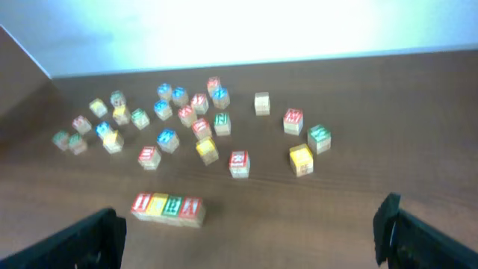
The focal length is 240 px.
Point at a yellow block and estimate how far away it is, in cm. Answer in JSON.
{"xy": [160, 197], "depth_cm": 40.6}
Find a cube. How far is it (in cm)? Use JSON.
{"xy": [301, 154], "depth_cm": 40.4}
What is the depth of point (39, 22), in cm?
80.2
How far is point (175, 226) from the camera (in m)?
0.396
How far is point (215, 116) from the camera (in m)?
0.576
